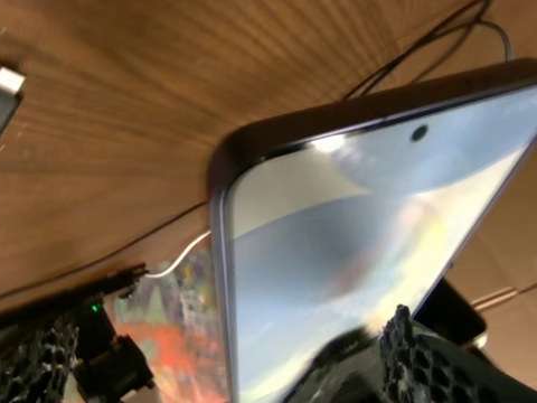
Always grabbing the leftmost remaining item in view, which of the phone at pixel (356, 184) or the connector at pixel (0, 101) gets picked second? the phone
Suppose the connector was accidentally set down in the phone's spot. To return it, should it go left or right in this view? left
